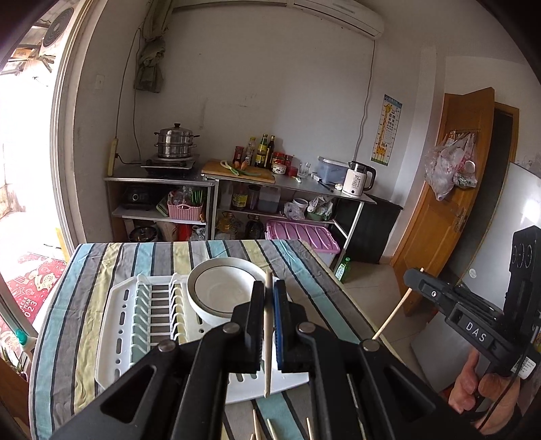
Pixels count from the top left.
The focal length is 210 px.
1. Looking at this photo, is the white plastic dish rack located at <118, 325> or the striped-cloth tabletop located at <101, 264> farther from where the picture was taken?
striped-cloth tabletop
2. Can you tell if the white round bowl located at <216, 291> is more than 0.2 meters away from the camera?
yes
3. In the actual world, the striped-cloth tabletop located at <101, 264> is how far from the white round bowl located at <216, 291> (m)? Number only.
0.33
